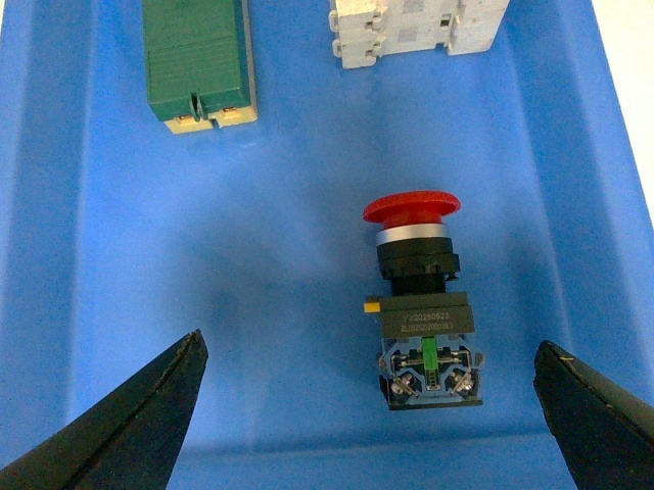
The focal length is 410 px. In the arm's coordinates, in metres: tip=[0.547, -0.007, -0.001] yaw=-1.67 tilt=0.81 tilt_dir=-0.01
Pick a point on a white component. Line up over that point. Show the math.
White component: pixel (417, 29)
Where the gripper would land: (360, 351)
Error right in the picture: about 0.027 m
Error up in the picture: about 0.141 m
Picture right, in the arm's axes = (cos(yaw), sin(yaw)) = (cos(-1.67), sin(-1.67)) = (-0.099, -0.995)
Picture up, in the arm's axes = (-sin(yaw), cos(yaw)) = (0.995, -0.099)
Move = error right * picture right + error up * picture up = 0.027 * (-0.099, -0.995) + 0.141 * (0.995, -0.099) = (0.138, -0.041) m
Goal = tip + move = (0.547, -0.007) + (0.138, -0.041) = (0.685, -0.048) m
Distance to move = sqrt(0.138^2 + (-0.041)^2) = 0.144 m
Lined up already (within 0.02 m)? 0.144 >= 0.02, so no
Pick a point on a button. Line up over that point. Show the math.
Button: pixel (424, 316)
Where the gripper would land: (360, 351)
Error right in the picture: about 0.023 m
Error up in the picture: about 0.010 m
Picture right, in the arm's axes = (cos(yaw), sin(yaw)) = (cos(-1.67), sin(-1.67)) = (-0.099, -0.995)
Picture up, in the arm's axes = (-sin(yaw), cos(yaw)) = (0.995, -0.099)
Move = error right * picture right + error up * picture up = 0.023 * (-0.099, -0.995) + 0.010 * (0.995, -0.099) = (0.008, -0.024) m
Goal = tip + move = (0.547, -0.007) + (0.008, -0.024) = (0.555, -0.031) m
Distance to move = sqrt(0.008^2 + (-0.024)^2) = 0.025 m
Lined up already (within 0.02 m)? 0.025 >= 0.02, so no
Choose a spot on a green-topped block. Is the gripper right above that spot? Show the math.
Green-topped block: pixel (197, 61)
Where the gripper would land: (360, 351)
Error right in the picture: about -0.070 m
Error up in the picture: about 0.121 m
Picture right, in the arm's axes = (cos(yaw), sin(yaw)) = (cos(-1.67), sin(-1.67)) = (-0.099, -0.995)
Picture up, in the arm's axes = (-sin(yaw), cos(yaw)) = (0.995, -0.099)
Move = error right * picture right + error up * picture up = -0.070 * (-0.099, -0.995) + 0.121 * (0.995, -0.099) = (0.127, 0.058) m
Goal = tip + move = (0.547, -0.007) + (0.127, 0.058) = (0.674, 0.051) m
Distance to move = sqrt(0.127^2 + 0.058^2) = 0.140 m
Lined up (within 0.02 m)? 0.140 >= 0.02, so no
